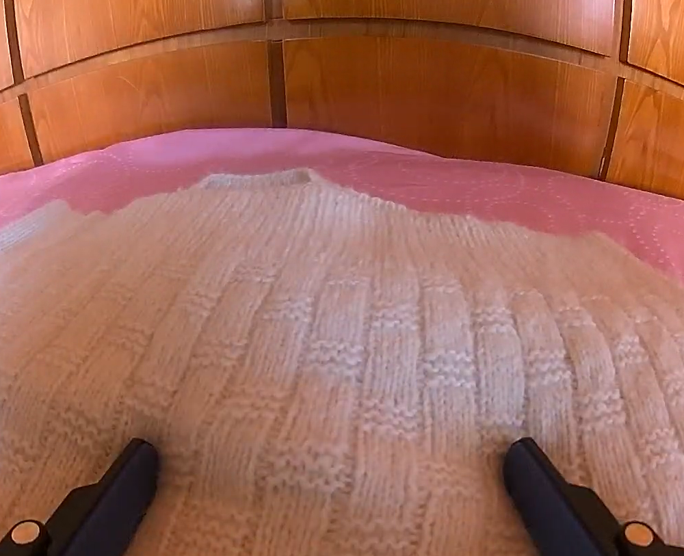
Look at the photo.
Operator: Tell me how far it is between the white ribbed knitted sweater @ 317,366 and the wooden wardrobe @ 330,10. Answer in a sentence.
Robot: distance from the white ribbed knitted sweater @ 317,366 to the wooden wardrobe @ 330,10 is roughly 407 millimetres
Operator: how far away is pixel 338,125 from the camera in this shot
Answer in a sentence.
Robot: The camera sees pixel 338,125 at a depth of 469 millimetres.
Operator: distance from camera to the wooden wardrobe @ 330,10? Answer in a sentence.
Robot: In camera coordinates, the wooden wardrobe @ 330,10 has a depth of 391 millimetres.
